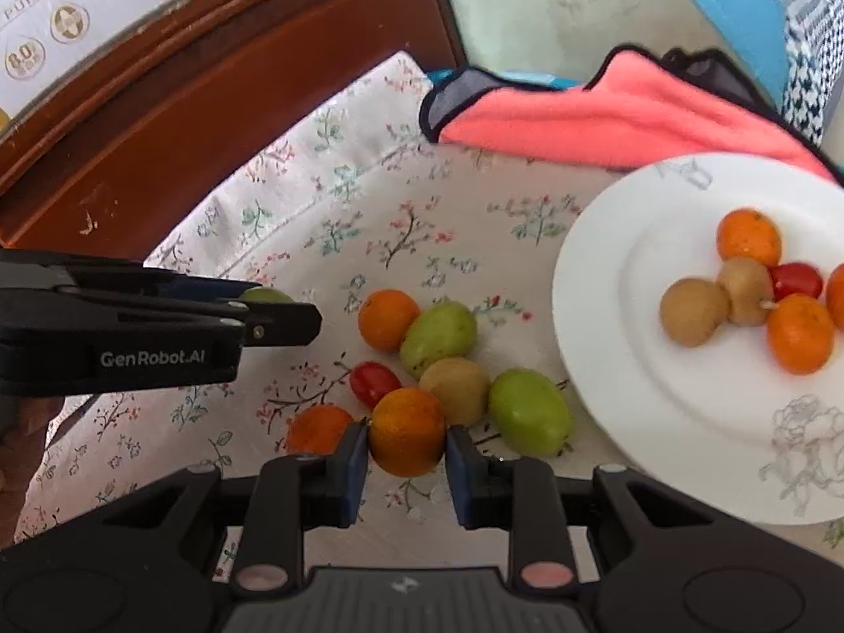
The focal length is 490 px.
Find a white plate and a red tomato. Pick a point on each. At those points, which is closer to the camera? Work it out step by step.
White plate: at (769, 445), depth ≈ 13.8 cm
Red tomato: at (371, 381), depth ≈ 20.9 cm
Depths: 13.8 < 20.9
Answer: white plate
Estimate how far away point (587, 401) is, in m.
0.171
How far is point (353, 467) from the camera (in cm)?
11.0
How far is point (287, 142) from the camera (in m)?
0.346
